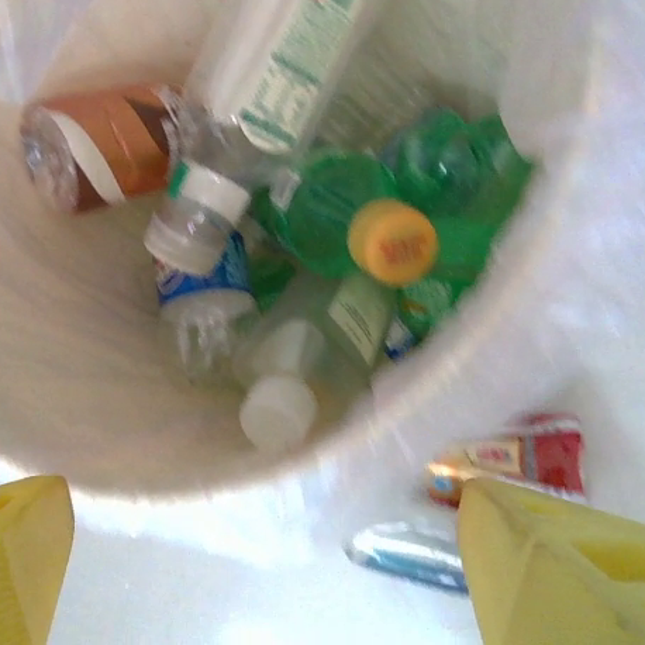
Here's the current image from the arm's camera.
### As pictured, is the brown bottle to the right or the left of the gripper fingers?
Left

### How should the brown bottle at x=99, y=148 be displaced, using the camera's left/right, up/down and forward/back directions, so that it sits where the bin at x=17, y=310 is?
1.5 inches to the left, 3.0 inches down and 0.1 inches forward

